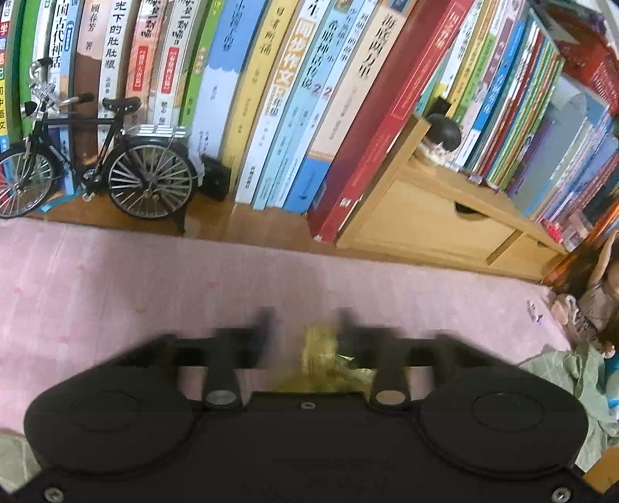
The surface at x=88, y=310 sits 12.9 centimeters from the camera.
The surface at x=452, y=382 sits 6.0 centimeters from the camera.
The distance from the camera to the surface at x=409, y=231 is 26.4 centimeters.
